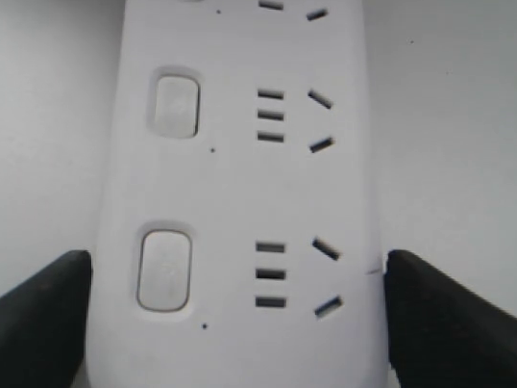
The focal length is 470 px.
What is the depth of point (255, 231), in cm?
11.5
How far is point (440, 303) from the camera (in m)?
0.093
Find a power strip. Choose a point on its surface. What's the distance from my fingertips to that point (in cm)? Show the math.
Where the fingertips would meet: pixel (242, 304), depth ~ 12.0 cm
Power strip: pixel (235, 317), depth ~ 10.8 cm
Ahead = object depth - fingertip depth = 10.8 - 12.0 = -1.2 cm
Right of the fingertips ~ -0.2 cm
Down from the fingertips ~ 0.0 cm
Distance = sqrt(ahead**2 + right**2 + down**2) = sqrt((-1.2)**2 + (-0.2)**2 + 0.0**2) = 1.2 cm
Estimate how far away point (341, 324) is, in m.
0.112
